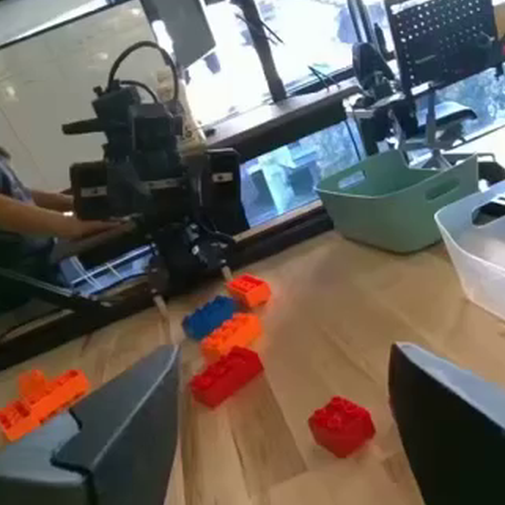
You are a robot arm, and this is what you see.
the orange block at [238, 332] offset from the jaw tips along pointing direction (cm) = 38.6
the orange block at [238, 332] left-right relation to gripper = left
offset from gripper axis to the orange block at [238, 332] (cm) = 1.6 left, 18.6 down
